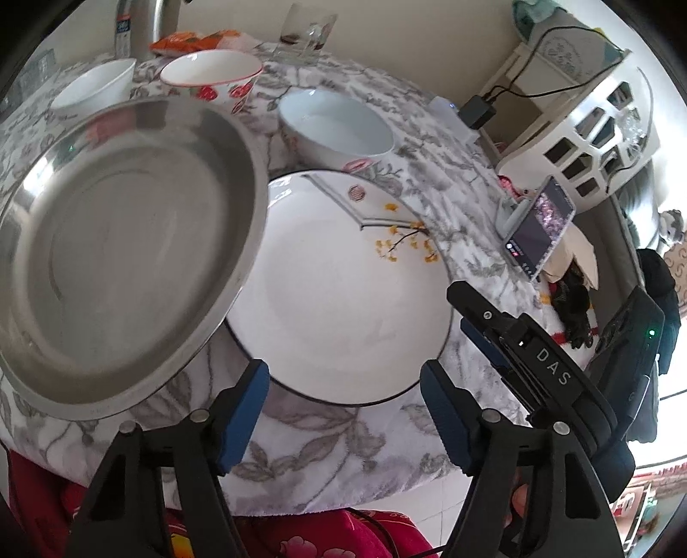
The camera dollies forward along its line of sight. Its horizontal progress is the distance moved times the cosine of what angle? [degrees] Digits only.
59
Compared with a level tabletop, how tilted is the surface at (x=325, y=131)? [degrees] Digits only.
12
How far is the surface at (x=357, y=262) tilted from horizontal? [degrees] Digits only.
2
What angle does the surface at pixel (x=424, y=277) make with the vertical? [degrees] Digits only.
49
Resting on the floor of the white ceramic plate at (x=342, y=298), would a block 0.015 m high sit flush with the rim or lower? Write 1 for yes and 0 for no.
1
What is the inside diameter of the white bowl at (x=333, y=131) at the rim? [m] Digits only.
0.109
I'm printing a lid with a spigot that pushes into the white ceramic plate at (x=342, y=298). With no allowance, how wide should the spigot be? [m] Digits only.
0.173
